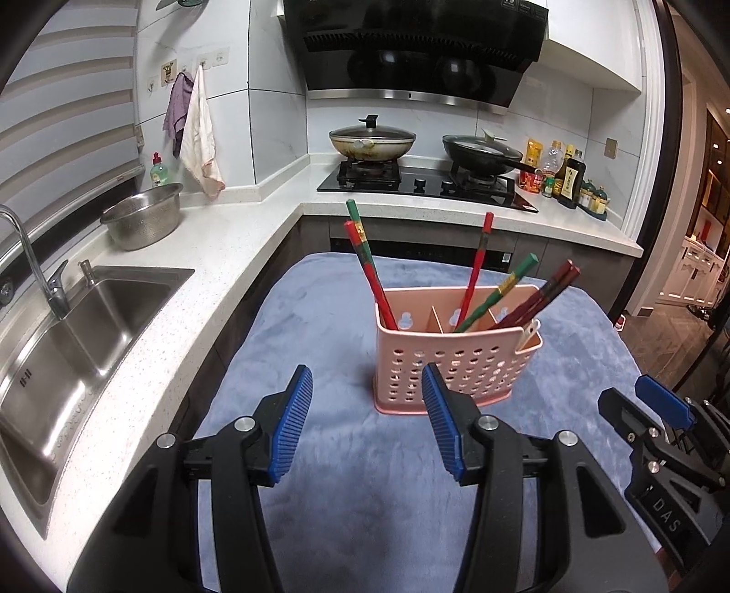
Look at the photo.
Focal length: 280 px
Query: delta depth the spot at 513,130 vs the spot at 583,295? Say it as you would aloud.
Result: Five hundred twenty-six millimetres
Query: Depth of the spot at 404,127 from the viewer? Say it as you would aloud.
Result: One thousand one hundred ten millimetres
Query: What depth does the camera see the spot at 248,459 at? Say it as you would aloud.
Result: Sixty-four millimetres
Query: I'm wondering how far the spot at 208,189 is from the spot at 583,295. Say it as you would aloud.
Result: One thousand seventy-six millimetres
